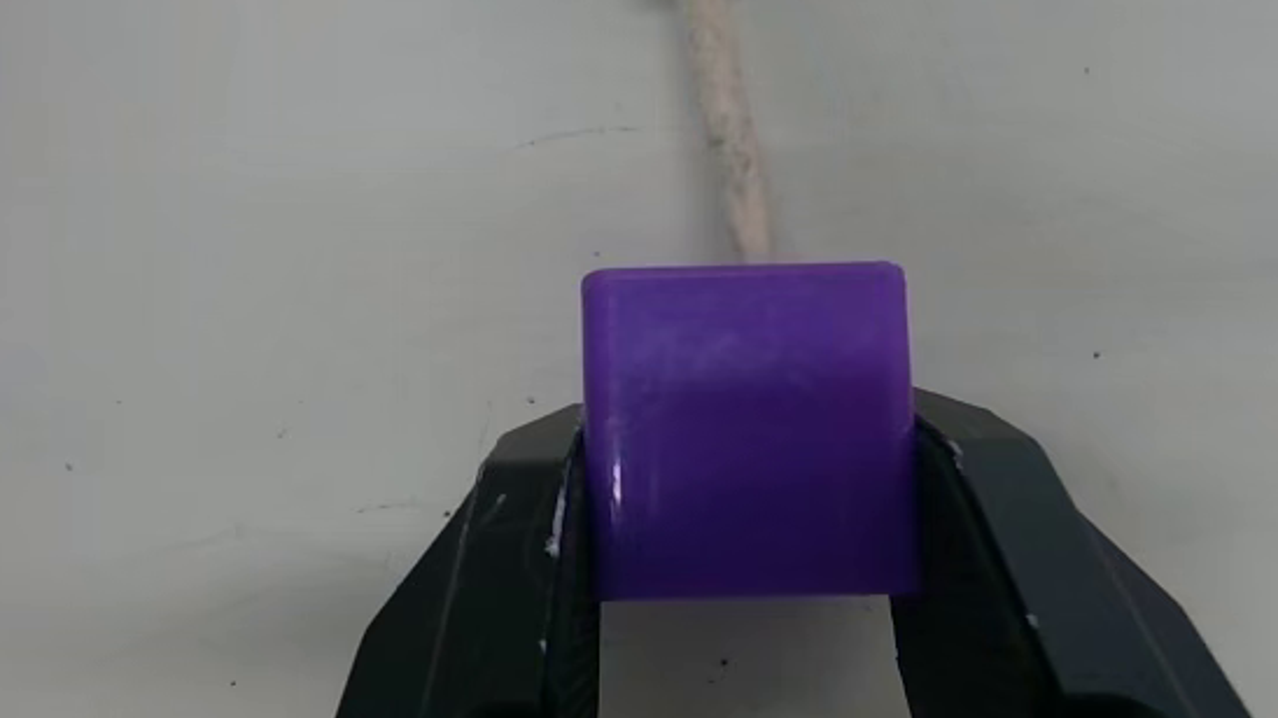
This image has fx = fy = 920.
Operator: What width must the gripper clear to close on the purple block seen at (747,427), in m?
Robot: Approx. 0.029m
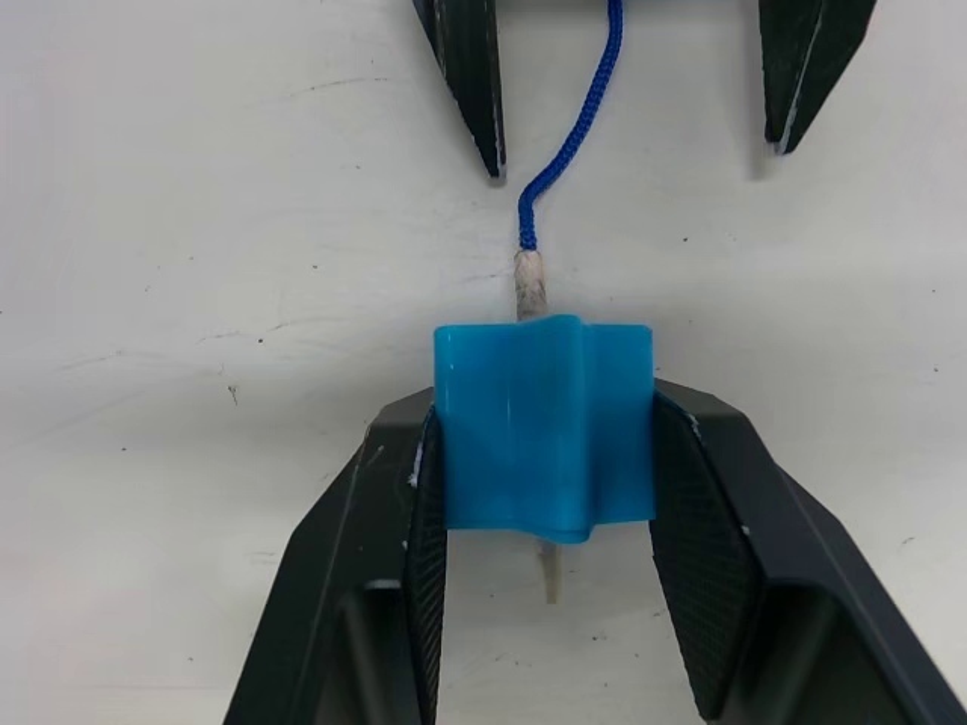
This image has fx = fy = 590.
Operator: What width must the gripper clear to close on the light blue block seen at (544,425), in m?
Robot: Approx. 0.029m
